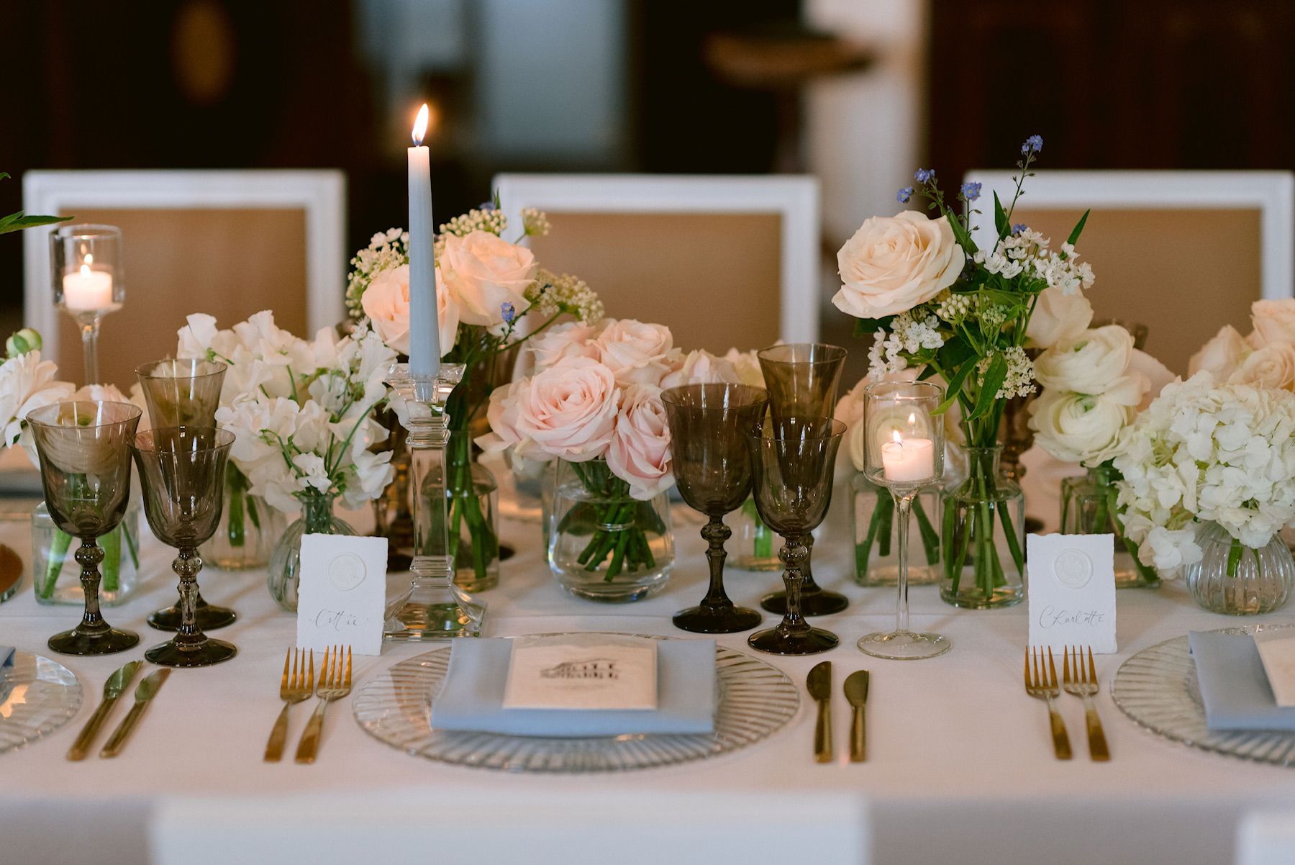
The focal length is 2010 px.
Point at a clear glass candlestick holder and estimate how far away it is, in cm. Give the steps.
Location: (906, 476)
Endpoints: (903, 382), (903, 659)
Apparent size = 659 − 382 = 277 px
Actual size ≈ 22.4 cm
Distance = focal length × actual size ÷ apparent size = 2010 × 22.4 ÷ 277 = 162.5 cm
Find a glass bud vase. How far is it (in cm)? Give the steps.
Location: (472, 516)
Endpoints: (461, 430), (480, 591)
Apparent size = √((480 − 461)² + (591 − 430)²) = 162 px
Actual size ≈ 14.6 cm
Distance = focal length × actual size ÷ apparent size = 2010 × 14.6 ÷ 162 = 181.1 cm
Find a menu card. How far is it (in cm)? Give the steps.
Location: (582, 672)
Endpoints: (508, 673), (655, 671)
Apparent size = √((655 − 508)² + (673 − 671)²) = 147 px
Actual size ≈ 10.9 cm
Distance = focal length × actual size ÷ apparent size = 2010 × 10.9 ÷ 147 = 149.0 cm
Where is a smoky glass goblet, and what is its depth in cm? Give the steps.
Location: (803, 396)
Endpoints: (801, 342), (809, 614)
Apparent size = √((809 − 801)² + (614 − 342)²) = 272 px
Actual size ≈ 22.7 cm
Distance = focal length × actual size ÷ apparent size = 2010 × 22.7 ÷ 272 = 167.7 cm
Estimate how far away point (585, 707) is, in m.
1.450
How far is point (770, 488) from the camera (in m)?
1.627
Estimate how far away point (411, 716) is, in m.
1.497
